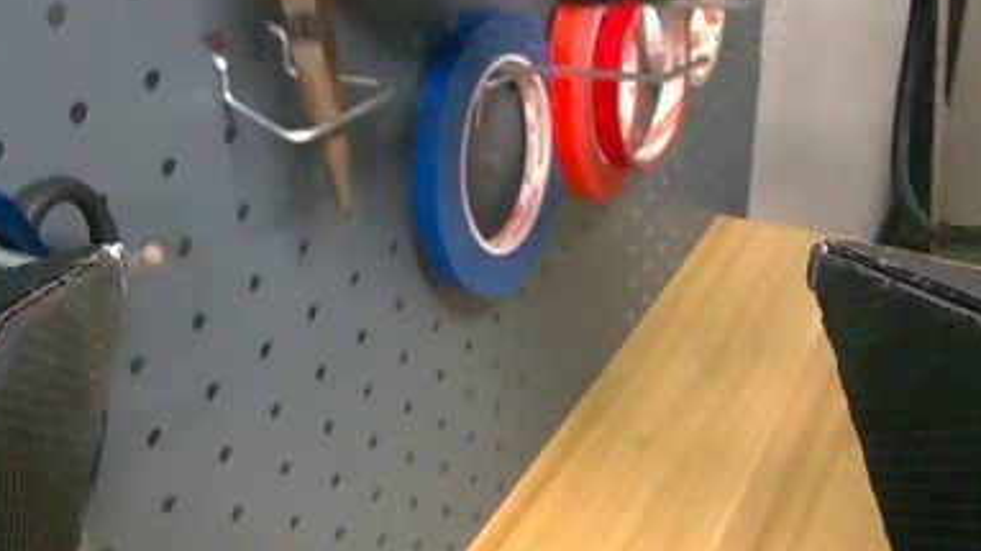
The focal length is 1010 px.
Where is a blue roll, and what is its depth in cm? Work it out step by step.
Location: (487, 262)
Opposite edges: (487, 16), (487, 298)
Apparent span = 298 − 16 = 282 px
True span ≈ 11.1 cm
Depth = focal length × true span ÷ apparent span = 1010 × 11.1 ÷ 282 = 39.8 cm
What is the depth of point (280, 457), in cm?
32.7
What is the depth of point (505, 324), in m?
0.448
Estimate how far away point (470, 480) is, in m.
0.449
